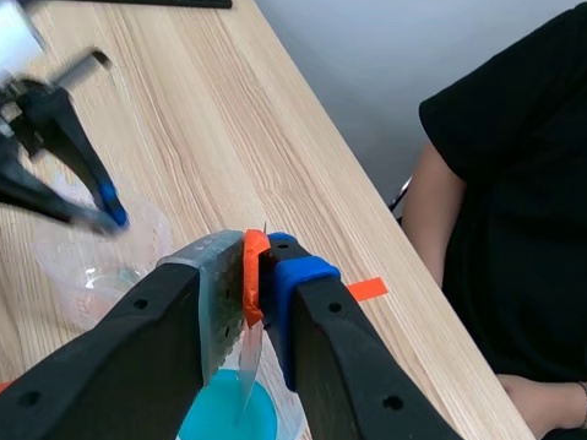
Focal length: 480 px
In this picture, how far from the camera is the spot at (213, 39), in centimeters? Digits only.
68.1

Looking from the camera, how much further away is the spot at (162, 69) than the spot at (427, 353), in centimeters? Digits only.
14.7

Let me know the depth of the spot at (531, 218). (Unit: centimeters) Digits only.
59.6

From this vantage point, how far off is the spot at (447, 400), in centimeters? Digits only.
44.0

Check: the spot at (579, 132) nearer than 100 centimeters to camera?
Yes

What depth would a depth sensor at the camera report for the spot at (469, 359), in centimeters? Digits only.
47.6

